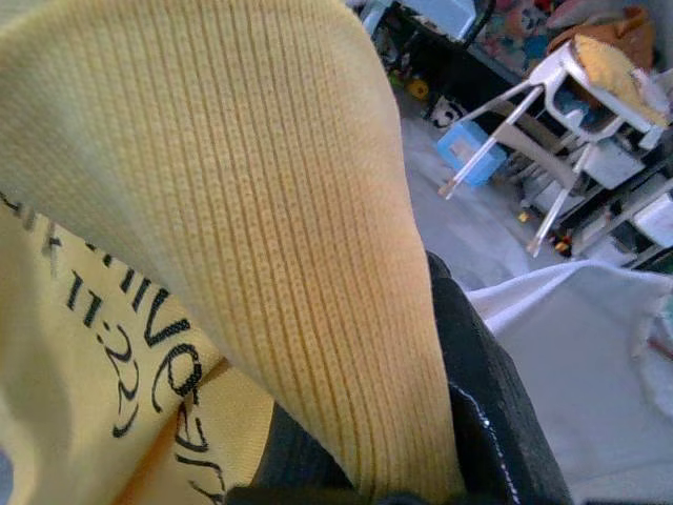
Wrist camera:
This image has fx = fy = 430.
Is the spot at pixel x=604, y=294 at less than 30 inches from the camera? Yes
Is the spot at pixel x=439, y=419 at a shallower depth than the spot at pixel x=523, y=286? Yes
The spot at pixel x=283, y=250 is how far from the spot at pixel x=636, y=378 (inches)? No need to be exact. 19 inches
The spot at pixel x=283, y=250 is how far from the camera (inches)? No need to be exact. 2 inches
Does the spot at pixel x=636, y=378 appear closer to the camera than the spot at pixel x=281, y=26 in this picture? No
